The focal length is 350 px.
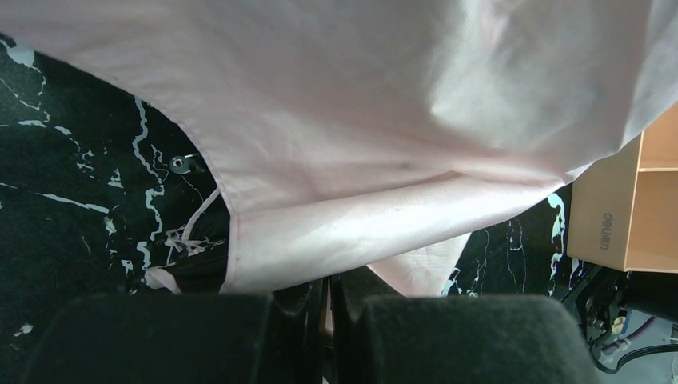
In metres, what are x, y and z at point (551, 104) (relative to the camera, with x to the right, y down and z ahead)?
(0.093, -0.039, 0.146)

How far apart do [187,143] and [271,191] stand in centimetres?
3.5

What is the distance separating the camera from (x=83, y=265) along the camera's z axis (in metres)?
0.111

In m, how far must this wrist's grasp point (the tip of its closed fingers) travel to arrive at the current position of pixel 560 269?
0.265

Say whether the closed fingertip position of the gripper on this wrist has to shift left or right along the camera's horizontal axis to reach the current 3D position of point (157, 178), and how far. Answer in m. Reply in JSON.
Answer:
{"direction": "left", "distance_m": 0.059}

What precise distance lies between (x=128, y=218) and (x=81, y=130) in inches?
1.21

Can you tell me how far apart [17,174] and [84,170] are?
0.053ft

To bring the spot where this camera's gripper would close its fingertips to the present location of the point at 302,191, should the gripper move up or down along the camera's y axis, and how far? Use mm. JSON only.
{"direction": "up", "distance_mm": 19}

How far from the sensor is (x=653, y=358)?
0.546 metres

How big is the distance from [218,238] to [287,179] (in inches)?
1.50

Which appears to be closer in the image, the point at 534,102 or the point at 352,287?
the point at 352,287

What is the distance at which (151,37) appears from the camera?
0.334 ft

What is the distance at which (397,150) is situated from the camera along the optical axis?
0.132 m

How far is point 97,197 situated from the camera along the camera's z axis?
11.1cm

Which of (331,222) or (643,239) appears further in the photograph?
(643,239)

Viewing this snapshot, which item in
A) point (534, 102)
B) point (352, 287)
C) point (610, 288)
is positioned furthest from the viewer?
point (610, 288)

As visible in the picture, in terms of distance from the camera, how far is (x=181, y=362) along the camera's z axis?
30mm

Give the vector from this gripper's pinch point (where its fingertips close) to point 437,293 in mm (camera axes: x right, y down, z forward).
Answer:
(67, 42, 63)

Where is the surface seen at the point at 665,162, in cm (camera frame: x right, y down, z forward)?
(26.9, -2.6, 27.6)

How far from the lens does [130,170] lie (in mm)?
115

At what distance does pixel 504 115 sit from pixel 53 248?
6.61 inches

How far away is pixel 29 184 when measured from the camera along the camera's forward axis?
0.331 feet

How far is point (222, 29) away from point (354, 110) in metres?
0.051

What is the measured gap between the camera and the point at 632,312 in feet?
1.377

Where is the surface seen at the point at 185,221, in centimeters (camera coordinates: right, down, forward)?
(-5.4, 0.9, 12.7)

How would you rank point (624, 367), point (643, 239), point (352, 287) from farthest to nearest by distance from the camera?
point (624, 367), point (643, 239), point (352, 287)
